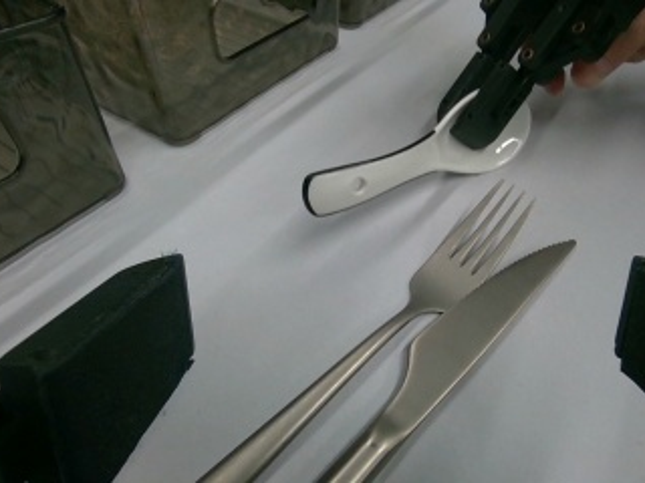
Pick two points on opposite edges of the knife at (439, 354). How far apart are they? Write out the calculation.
Physical span ≈ 2.0 cm
Edges: (419, 336), (463, 375)
Span in pixels = √((463 − 419)² + (375 − 336)²) = 59 px
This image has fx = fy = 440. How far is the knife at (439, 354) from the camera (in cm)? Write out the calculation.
Depth = focal length × physical span / span in pixels = 440 × 2.0 / 59 = 14.9 cm
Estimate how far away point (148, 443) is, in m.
0.130
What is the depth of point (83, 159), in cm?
17.4
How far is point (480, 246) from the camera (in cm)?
19.2
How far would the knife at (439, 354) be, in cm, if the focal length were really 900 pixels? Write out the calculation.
Depth = focal length × physical span / span in pixels = 900 × 2.0 / 59 = 30.5 cm
